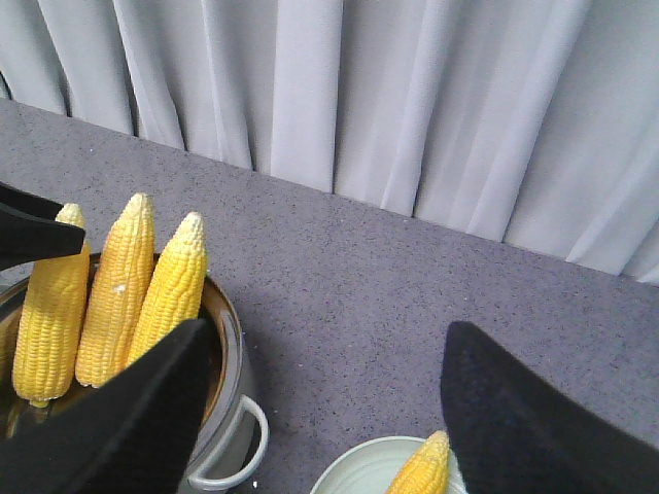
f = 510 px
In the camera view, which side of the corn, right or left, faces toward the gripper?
Right.
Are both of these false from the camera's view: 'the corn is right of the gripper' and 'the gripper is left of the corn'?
Yes.
